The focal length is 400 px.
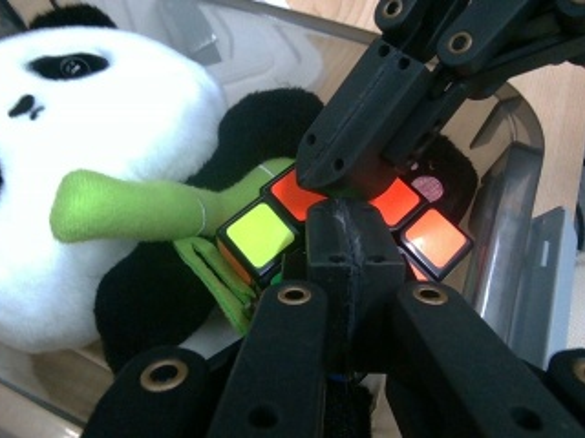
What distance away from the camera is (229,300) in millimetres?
102

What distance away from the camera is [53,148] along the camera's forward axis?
0.427ft

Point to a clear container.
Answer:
(509, 227)

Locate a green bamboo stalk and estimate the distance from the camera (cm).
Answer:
(128, 207), 10.9 cm

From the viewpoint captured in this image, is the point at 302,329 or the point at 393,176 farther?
the point at 393,176

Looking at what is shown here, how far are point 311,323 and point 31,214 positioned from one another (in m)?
0.11

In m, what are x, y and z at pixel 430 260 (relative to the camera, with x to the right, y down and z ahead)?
(0.036, 0.011, 0.102)

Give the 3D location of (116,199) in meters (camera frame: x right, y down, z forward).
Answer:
(-0.047, -0.005, 0.107)

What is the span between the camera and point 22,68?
0.15 m

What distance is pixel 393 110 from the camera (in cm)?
9.2

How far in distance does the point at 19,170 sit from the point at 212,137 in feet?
0.22

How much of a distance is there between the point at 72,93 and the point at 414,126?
0.386 feet

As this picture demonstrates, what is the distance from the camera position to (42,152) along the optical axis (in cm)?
13.0

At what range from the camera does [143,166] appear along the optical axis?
0.14 m

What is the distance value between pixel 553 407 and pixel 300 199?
0.07 meters

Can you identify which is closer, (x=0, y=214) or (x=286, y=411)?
(x=286, y=411)

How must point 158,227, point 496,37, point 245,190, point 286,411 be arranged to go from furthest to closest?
point 245,190 → point 158,227 → point 496,37 → point 286,411

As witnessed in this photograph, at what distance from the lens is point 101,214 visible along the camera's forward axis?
104 mm

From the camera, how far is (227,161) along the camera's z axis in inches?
6.21
